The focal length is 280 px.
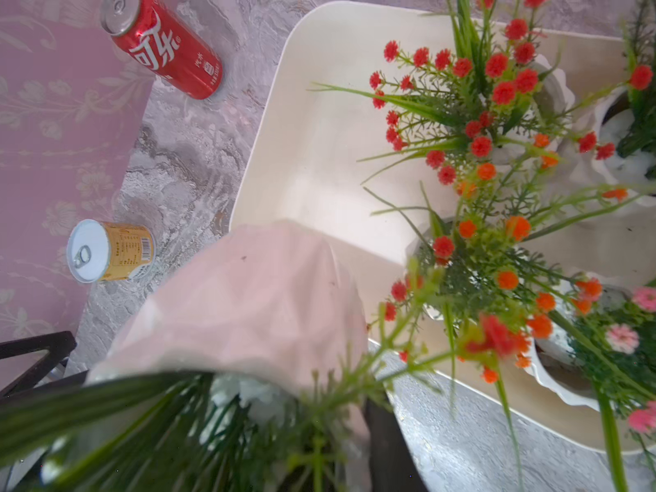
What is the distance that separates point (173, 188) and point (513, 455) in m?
0.50

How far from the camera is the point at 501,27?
0.438ft

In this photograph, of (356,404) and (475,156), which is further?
(475,156)

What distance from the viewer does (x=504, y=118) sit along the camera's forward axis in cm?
14.3

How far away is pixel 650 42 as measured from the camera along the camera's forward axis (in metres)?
0.14

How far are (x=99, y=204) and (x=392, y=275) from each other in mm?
500

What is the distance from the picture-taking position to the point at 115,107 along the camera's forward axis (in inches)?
18.19

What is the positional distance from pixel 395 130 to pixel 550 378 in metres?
0.19

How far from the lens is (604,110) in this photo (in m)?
0.17

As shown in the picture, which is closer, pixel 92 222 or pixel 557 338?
pixel 557 338

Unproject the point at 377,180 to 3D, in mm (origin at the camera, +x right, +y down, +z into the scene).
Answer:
(56, -68, 302)

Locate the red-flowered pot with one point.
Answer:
(546,90)

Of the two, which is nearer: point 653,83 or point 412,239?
point 653,83

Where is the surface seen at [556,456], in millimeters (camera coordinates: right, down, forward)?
(209, 178, 239)

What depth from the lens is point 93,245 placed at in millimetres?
370

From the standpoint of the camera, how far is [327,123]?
1.069ft

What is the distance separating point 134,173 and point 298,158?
0.902 ft

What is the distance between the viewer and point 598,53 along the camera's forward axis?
18.1cm
